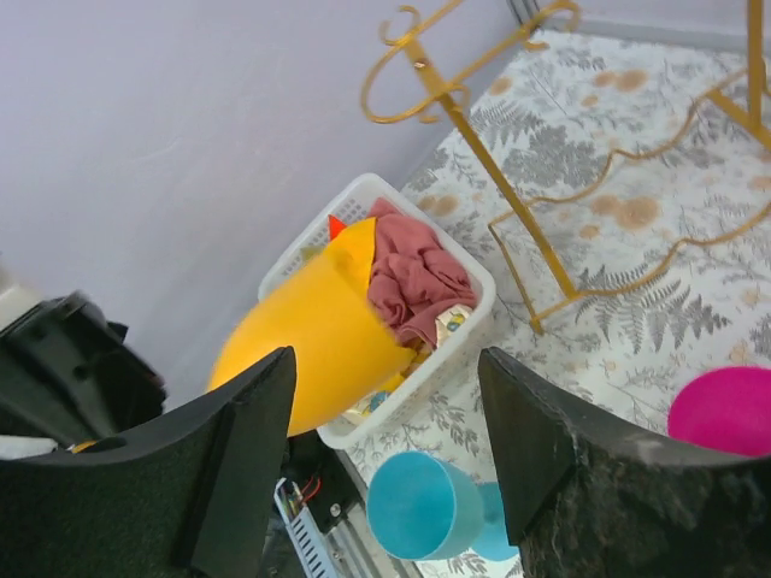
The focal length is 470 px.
Is the pink cup near (721, 412) closer to the image's left edge than to its right edge? Answer in JSON. Answer: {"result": "no"}
Would nudging the pink cup near (721, 412) a little to the left in the camera's view make the gap between the pink cup near (721, 412) and the gripper smaller or larger? Answer in JSON. Answer: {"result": "smaller"}
